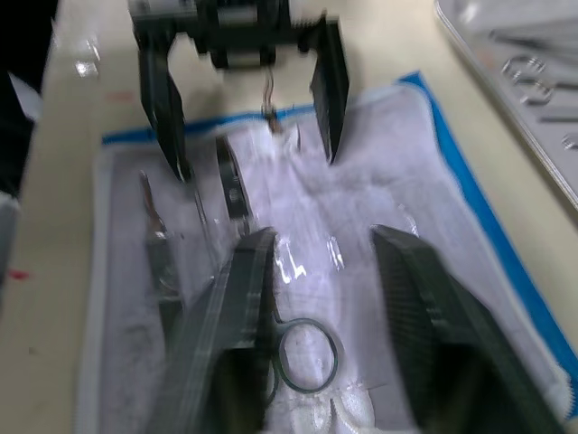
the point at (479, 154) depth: 18 cm
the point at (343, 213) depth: 16 cm
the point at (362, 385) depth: 13 cm
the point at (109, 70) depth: 22 cm
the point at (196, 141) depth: 18 cm
